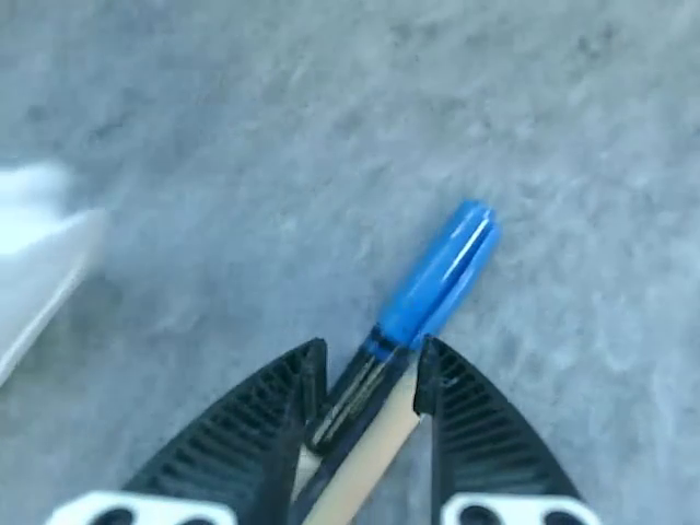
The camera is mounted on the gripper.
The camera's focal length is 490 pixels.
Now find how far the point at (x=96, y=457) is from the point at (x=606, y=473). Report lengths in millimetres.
159 millimetres

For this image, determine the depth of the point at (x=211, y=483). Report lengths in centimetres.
8.1 centimetres

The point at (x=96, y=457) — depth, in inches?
6.6 inches

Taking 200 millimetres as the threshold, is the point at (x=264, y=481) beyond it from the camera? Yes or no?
No

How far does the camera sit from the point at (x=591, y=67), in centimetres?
12.6 centimetres

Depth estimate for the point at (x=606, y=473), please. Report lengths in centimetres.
12.9 centimetres

